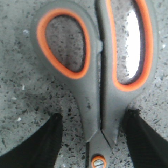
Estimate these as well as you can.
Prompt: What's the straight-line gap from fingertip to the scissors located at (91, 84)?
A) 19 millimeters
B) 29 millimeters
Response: B)

